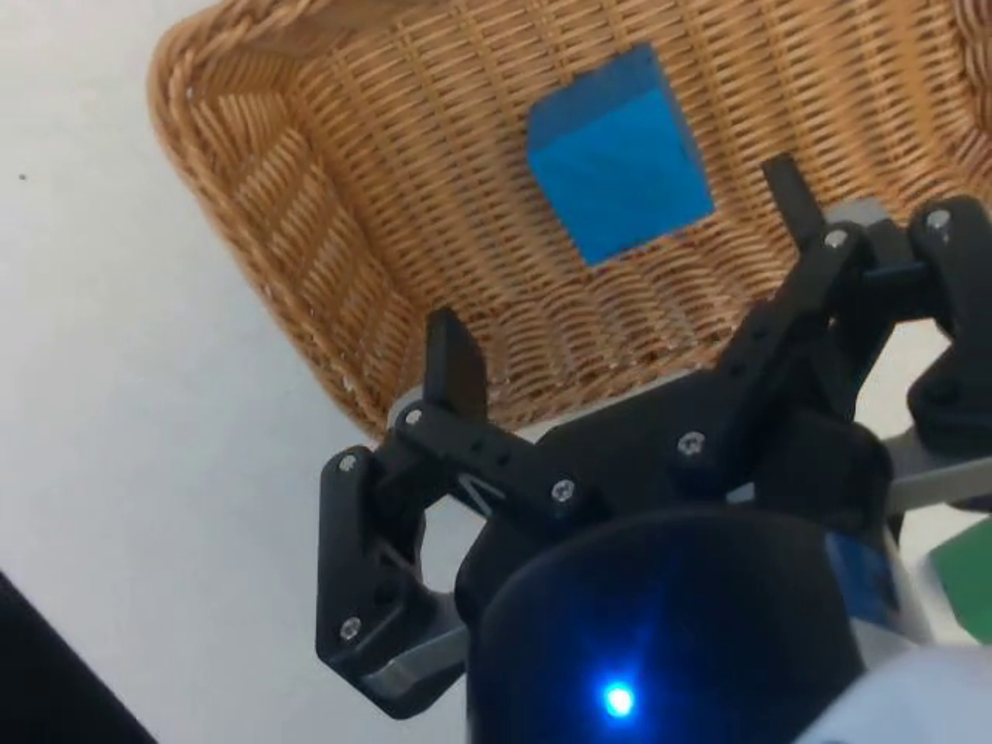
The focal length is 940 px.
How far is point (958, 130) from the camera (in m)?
0.367
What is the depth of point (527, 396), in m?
0.394
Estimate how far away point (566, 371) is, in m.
0.392
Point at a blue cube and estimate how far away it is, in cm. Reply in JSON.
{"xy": [619, 154], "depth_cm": 32.1}
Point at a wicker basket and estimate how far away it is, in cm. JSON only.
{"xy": [295, 233], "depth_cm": 37.1}
